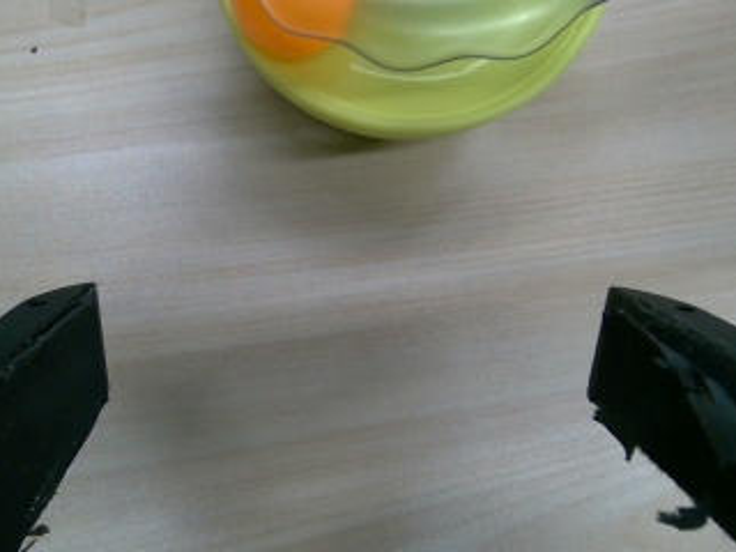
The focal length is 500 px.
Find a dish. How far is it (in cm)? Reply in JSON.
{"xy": [410, 79], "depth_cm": 9.8}
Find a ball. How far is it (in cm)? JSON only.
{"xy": [293, 24], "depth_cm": 9.5}
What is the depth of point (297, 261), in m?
0.135
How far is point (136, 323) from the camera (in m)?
0.129
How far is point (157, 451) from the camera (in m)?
0.123
